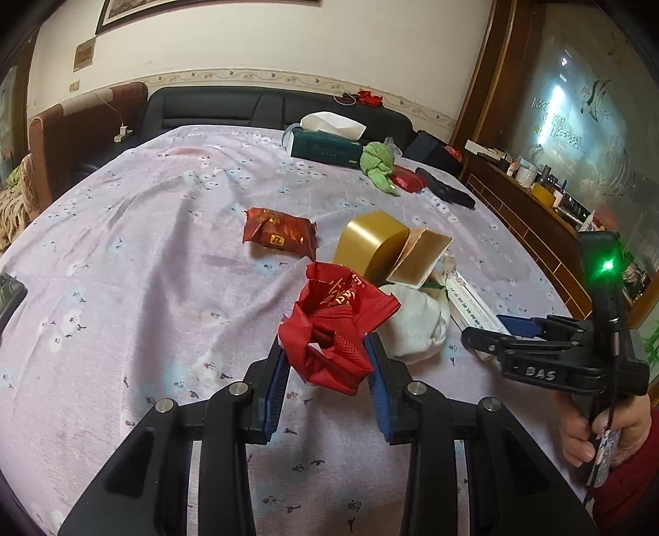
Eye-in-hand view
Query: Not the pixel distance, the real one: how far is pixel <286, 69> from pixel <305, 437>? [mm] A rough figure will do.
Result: Between pixel <286, 69> and pixel <305, 437>, the distance is 1859 millimetres.
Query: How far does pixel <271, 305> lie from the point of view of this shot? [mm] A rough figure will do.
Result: The camera is separated from pixel <271, 305> by 188 millimetres.
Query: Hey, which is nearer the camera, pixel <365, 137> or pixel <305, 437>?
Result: Checking pixel <365, 137> against pixel <305, 437>, the one with less depth is pixel <305, 437>.
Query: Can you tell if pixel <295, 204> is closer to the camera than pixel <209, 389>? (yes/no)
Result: No.
